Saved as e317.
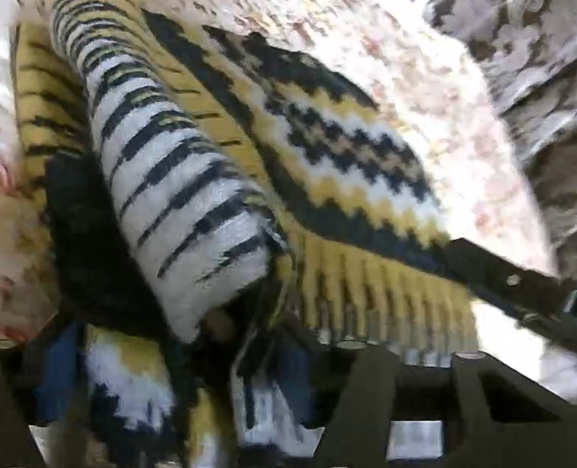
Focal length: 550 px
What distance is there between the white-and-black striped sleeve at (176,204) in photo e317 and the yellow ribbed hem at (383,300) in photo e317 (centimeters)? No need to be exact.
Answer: 10 centimetres.
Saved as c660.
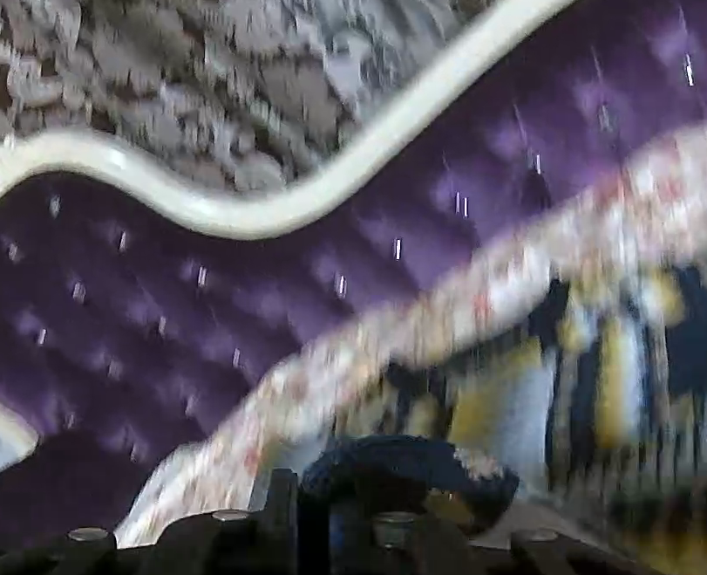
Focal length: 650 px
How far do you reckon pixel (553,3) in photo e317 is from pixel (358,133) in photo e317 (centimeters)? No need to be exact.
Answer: 79 centimetres.
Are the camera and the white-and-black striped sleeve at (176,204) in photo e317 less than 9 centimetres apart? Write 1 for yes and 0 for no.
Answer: 0
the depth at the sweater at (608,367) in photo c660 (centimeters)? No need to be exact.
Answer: 36 centimetres.
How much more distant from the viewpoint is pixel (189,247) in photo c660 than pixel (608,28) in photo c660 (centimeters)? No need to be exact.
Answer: 30 centimetres.
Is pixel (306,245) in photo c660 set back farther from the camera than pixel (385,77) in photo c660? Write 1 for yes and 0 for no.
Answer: 1
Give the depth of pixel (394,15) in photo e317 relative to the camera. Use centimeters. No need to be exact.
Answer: 75 centimetres.
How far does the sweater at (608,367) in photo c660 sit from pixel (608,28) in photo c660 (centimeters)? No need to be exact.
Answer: 34 centimetres.
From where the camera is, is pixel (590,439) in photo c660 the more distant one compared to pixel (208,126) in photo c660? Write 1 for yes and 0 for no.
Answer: 0
